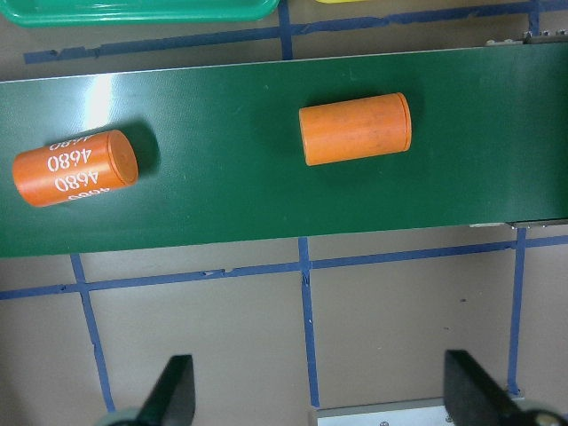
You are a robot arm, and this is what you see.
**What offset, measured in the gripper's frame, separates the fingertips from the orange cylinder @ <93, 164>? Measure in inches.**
6.3 in to the left, then 3.0 in up, then 6.5 in forward.

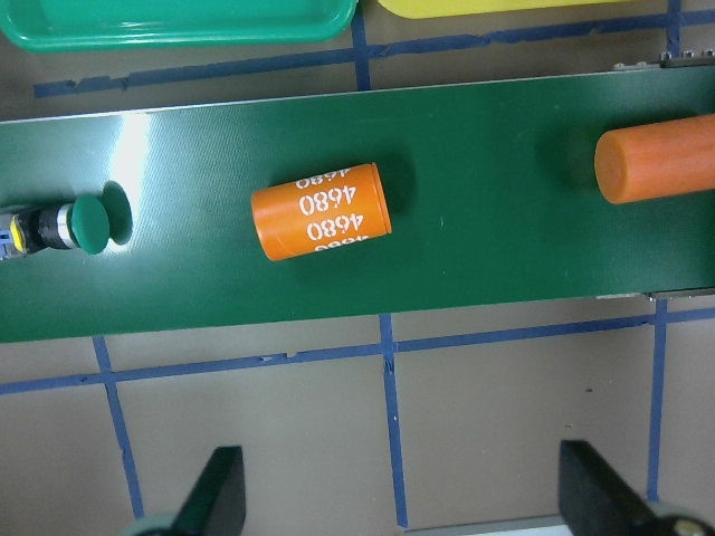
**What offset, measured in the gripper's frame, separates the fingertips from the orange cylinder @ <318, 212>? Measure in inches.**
1.5 in to the left, then 2.9 in up, then 6.3 in forward.

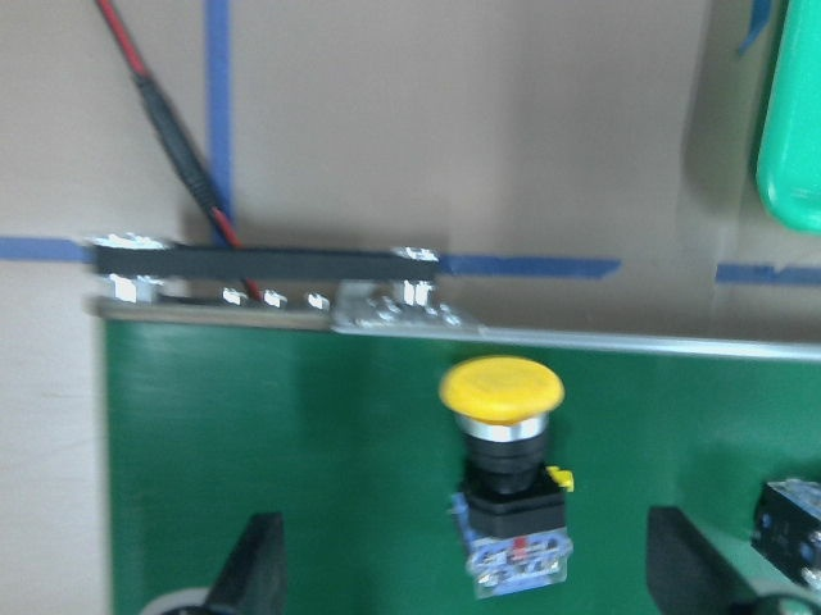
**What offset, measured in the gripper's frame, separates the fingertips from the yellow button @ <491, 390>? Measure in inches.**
0.6 in to the right, then 0.9 in up, then 2.0 in forward.

